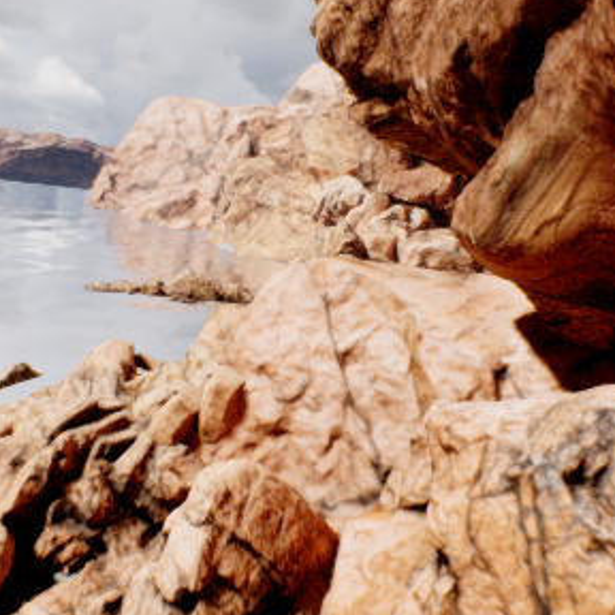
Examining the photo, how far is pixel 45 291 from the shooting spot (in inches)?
2373

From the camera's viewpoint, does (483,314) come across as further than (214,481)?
Yes

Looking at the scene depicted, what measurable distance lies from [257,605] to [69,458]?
8306 millimetres

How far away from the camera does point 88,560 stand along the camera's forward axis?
2041 cm

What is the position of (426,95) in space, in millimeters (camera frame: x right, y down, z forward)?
(3233, -5983, 19138)

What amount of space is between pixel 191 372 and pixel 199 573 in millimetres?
9404

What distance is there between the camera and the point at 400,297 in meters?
20.4

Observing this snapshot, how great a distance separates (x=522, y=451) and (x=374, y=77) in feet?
132

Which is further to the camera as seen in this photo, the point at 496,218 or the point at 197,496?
the point at 197,496

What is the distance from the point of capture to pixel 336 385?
21027mm

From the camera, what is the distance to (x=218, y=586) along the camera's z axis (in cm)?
1580

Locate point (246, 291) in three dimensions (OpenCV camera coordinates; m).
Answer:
(-6.47, -1.82, 69.63)

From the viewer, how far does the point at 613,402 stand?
1347cm

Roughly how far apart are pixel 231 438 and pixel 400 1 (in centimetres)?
3549

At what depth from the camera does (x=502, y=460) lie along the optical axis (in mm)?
14344

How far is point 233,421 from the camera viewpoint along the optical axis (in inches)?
866

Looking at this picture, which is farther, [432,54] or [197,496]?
[432,54]

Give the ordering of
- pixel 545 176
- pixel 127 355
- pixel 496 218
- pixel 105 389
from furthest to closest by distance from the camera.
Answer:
pixel 127 355
pixel 105 389
pixel 496 218
pixel 545 176

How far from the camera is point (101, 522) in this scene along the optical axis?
68.5 feet

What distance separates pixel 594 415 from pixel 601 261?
9.31ft

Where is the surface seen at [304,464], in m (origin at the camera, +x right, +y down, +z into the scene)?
(-0.20, 4.71, 21.33)

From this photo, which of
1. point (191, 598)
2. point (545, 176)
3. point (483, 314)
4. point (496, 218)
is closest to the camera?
point (545, 176)

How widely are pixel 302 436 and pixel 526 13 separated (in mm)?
13480
